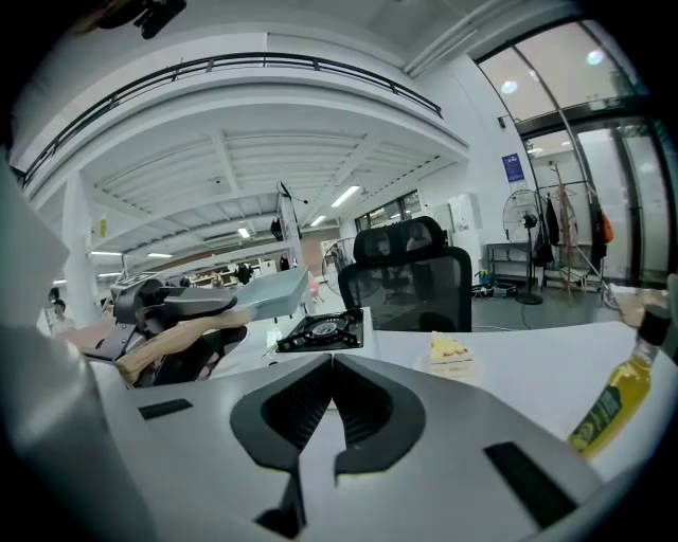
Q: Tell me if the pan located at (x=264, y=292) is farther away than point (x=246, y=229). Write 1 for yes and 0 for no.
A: 0
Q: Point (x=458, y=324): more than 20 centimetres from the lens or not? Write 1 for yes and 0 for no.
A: 1
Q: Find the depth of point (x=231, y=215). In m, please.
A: roughly 1.308 metres
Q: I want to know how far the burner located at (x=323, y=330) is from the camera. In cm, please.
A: roughly 41.8 centimetres
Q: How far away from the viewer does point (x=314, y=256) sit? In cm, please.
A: roughly 498.6 centimetres
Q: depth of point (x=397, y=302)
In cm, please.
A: roughly 58.5 centimetres
